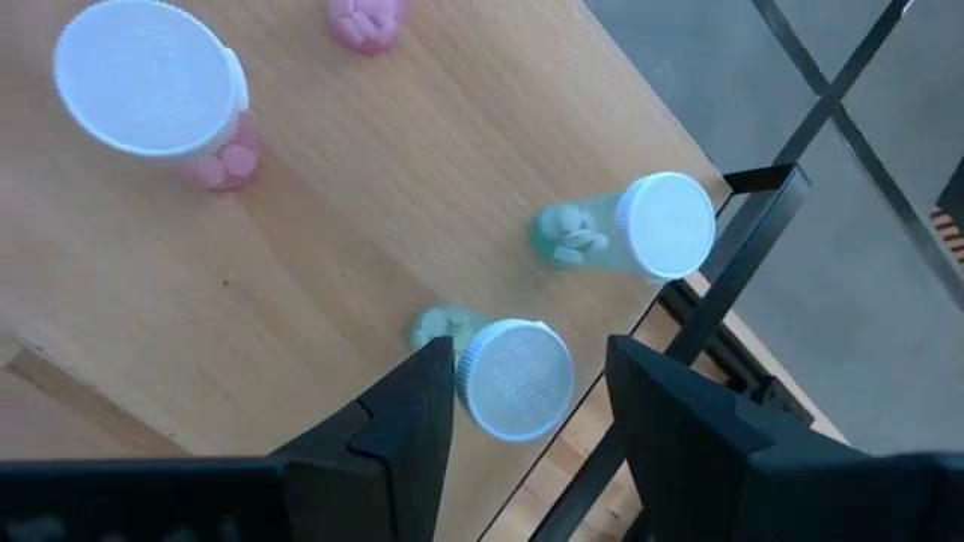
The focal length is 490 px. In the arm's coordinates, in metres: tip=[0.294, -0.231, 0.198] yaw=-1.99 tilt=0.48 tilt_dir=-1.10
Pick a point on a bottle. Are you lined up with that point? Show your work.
Bottle: pixel (637, 231)
Where the gripper would land: (468, 326)
Error right in the picture ≈ 0.026 m
Error up in the picture ≈ 0.028 m
Picture right, in the arm's axes = (cos(yaw), sin(yaw)) = (cos(-1.99), sin(-1.99)) = (-0.407, -0.913)
Picture up, in the arm's axes = (-sin(yaw), cos(yaw)) = (0.913, -0.407)
Move = error right · picture right + error up · picture up = 0.026 · (-0.407, -0.913) + 0.028 · (0.913, -0.407) = (0.015, -0.035) m
Target = tip + move = (0.294, -0.231) + (0.015, -0.035) = (0.309, -0.266) m
Length of the move = √(0.015² + (-0.035)²) = 0.038 m
Lined up (within 0.02 m)? 0.038 ≥ 0.02, so no
